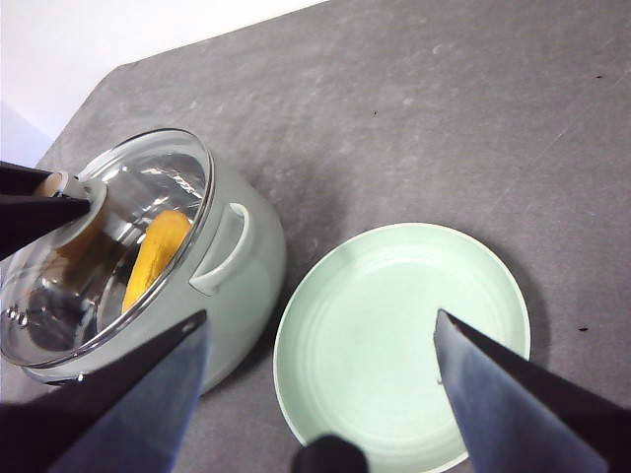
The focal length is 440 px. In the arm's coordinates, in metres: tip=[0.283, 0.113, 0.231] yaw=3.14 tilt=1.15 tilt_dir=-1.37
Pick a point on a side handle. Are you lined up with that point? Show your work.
Side handle: pixel (219, 249)
Spot straight below the gripper: below the image
Offset right in the image ~ -0.133 m
Offset up in the image ~ 0.151 m
Image right, in the arm's axes = (cos(yaw), sin(yaw)) = (cos(3.14), sin(3.14)) = (-1.000, 0.002)
Image up, in the arm's axes = (-sin(yaw), cos(yaw)) = (-0.002, -1.000)
Move = offset right * image right + offset up * image up = -0.133 * (-1.000, 0.002) + 0.151 * (-0.002, -1.000) = (0.133, -0.151) m
New position = tip + move = (0.283, 0.113) + (0.133, -0.151) = (0.416, -0.038) m
Distance to move = sqrt(0.133**2 + (-0.151)**2) = 0.201 m
Lined up (within 0.02 m)? 0.201 >= 0.02, so no
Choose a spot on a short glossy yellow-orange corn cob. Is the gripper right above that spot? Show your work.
Short glossy yellow-orange corn cob: pixel (159, 254)
Spot straight below the gripper: below the image
Offset right in the image ~ -0.229 m
Offset up in the image ~ 0.200 m
Image right, in the arm's axes = (cos(yaw), sin(yaw)) = (cos(3.14), sin(3.14)) = (-1.000, 0.002)
Image up, in the arm's axes = (-sin(yaw), cos(yaw)) = (-0.002, -1.000)
Move = offset right * image right + offset up * image up = -0.229 * (-1.000, 0.002) + 0.200 * (-0.002, -1.000) = (0.229, -0.200) m
New position = tip + move = (0.283, 0.113) + (0.229, -0.200) = (0.512, -0.087) m
Distance to move = sqrt(0.229**2 + (-0.200)**2) = 0.304 m
Lined up (within 0.02 m)? 0.304 >= 0.02, so no
